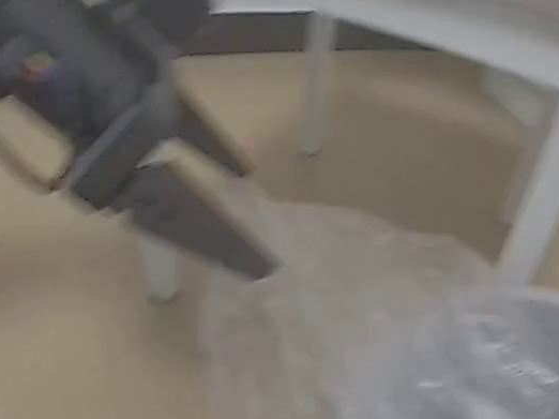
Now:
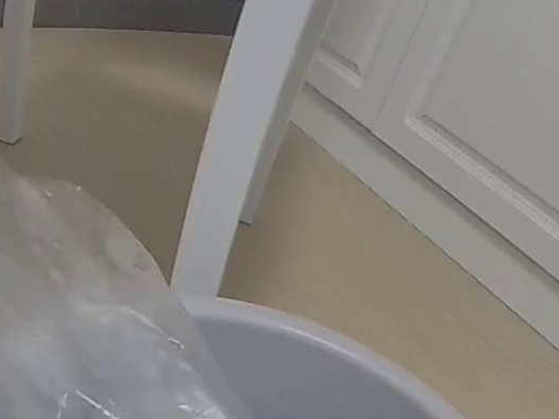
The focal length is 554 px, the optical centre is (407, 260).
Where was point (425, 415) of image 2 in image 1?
out of view
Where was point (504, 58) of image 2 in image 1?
out of view
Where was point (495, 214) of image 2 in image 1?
out of view
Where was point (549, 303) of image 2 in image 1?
out of view
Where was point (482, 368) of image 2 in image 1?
out of view
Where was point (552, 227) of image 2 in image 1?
out of view
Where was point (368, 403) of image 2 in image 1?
out of view
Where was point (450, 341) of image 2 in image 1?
out of view
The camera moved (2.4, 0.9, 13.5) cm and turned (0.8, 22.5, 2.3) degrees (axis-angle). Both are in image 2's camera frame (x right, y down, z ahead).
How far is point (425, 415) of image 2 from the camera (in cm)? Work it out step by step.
In image 1: out of view, so can't triangulate
Estimated depth ~ 22.0 cm
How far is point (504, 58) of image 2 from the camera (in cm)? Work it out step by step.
In image 1: out of view, so can't triangulate
Estimated depth ~ 69.5 cm
